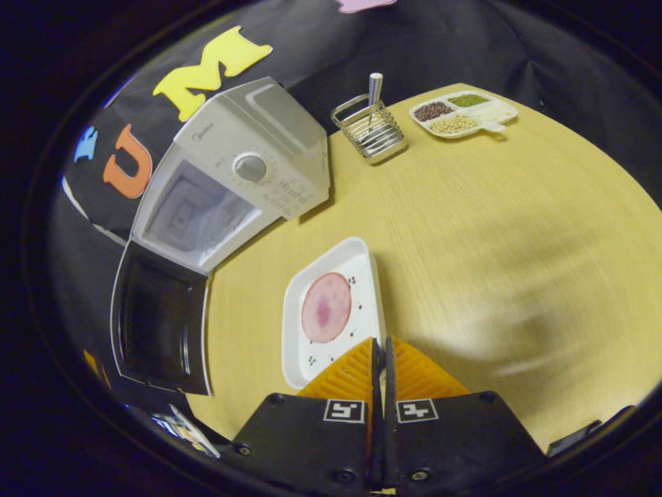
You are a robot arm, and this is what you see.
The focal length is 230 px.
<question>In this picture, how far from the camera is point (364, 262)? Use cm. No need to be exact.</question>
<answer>21 centimetres</answer>
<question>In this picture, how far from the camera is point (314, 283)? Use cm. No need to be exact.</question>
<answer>25 centimetres</answer>
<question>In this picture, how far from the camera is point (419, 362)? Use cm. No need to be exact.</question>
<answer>10 centimetres</answer>
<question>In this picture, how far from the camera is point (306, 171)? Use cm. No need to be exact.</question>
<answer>28 centimetres</answer>
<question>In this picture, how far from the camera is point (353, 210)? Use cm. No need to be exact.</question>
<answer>29 centimetres</answer>
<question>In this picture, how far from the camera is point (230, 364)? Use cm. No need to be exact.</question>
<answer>32 centimetres</answer>
